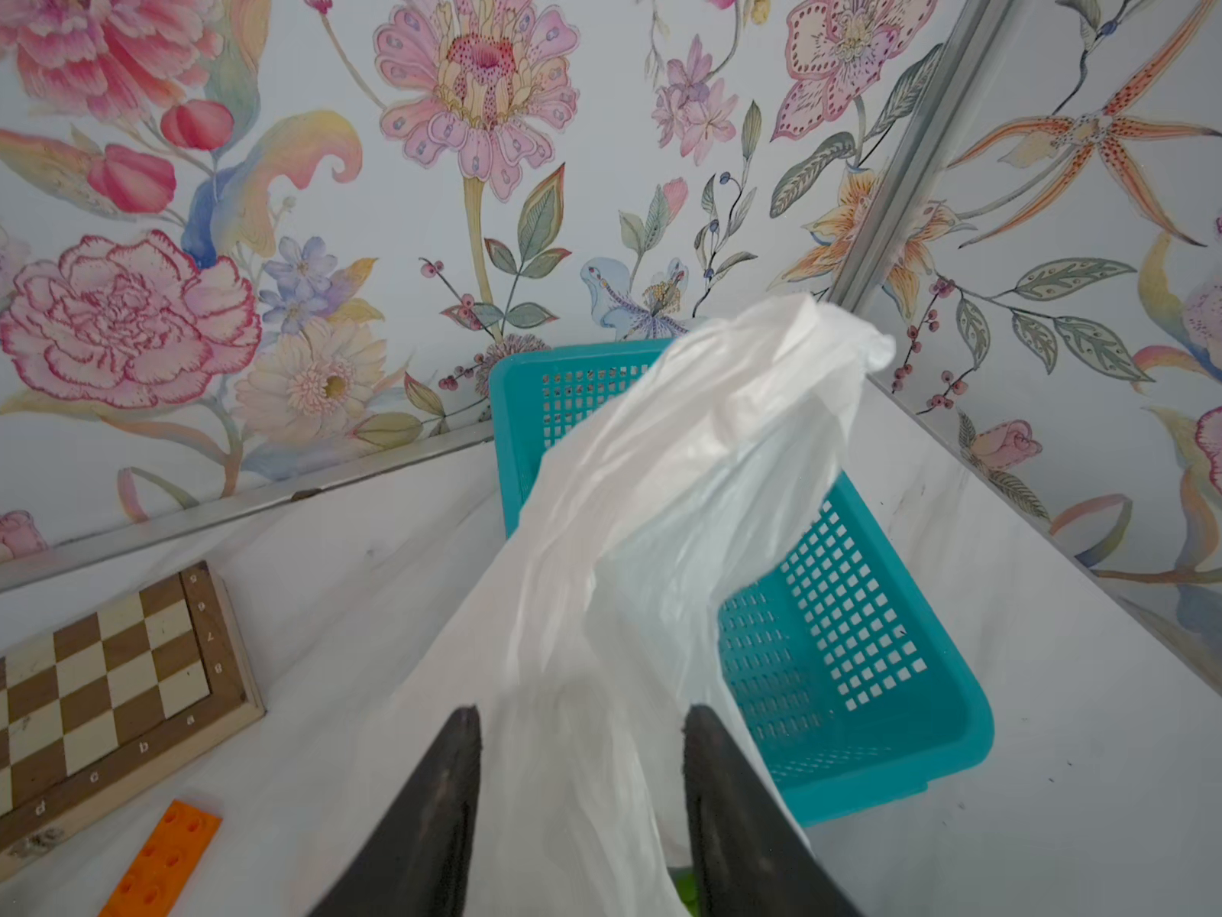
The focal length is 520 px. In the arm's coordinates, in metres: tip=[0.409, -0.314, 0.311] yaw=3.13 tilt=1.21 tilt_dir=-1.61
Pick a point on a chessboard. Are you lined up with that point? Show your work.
Chessboard: at (33, 743)
Spot straight below the gripper: (536, 887)
Error right in the picture ≈ -0.314 m
Error up in the picture ≈ 0.064 m
Picture right, in the arm's axes = (cos(yaw), sin(yaw)) = (cos(3.13), sin(3.13)) = (-1.000, 0.012)
Picture up, in the arm's axes = (-sin(yaw), cos(yaw)) = (-0.012, -1.000)
Move = error right × picture right + error up × picture up = -0.314 × (-1.000, 0.012) + 0.064 × (-0.012, -1.000) = (0.313, -0.068) m
Goal = tip + move = (0.409, -0.314) + (0.313, -0.068) = (0.722, -0.382) m
Distance to move = √(0.313² + (-0.068)²) = 0.320 m
Lined up (within 0.02 m)? 0.320 ≥ 0.02, so no
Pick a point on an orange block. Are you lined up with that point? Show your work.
Orange block: at (155, 880)
Spot straight below the gripper: (536, 887)
Error right in the picture ≈ -0.219 m
Error up in the picture ≈ 0.003 m
Picture right, in the arm's axes = (cos(yaw), sin(yaw)) = (cos(3.13), sin(3.13)) = (-1.000, 0.012)
Picture up, in the arm's axes = (-sin(yaw), cos(yaw)) = (-0.012, -1.000)
Move = error right × picture right + error up × picture up = -0.219 × (-1.000, 0.012) + 0.003 × (-0.012, -1.000) = (0.219, -0.006) m
Goal = tip + move = (0.409, -0.314) + (0.219, -0.006) = (0.628, -0.320) m
Distance to move = √(0.219² + (-0.006)²) = 0.219 m
Lined up (within 0.02 m)? 0.219 ≥ 0.02, so no
